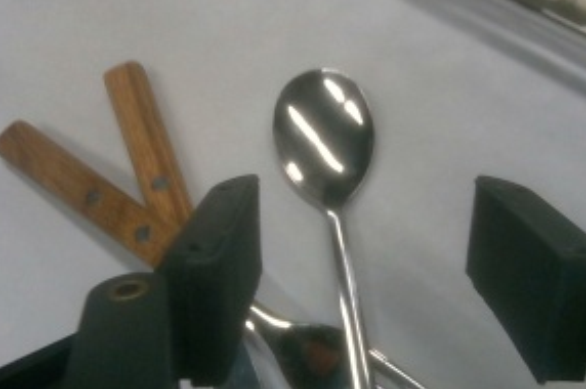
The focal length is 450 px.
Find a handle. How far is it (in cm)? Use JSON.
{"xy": [23, 146], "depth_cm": 16.8}
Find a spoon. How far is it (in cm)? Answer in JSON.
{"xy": [324, 127], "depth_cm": 16.0}
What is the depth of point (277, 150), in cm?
16.6
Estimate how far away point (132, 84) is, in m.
0.177
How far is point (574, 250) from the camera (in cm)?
6.7
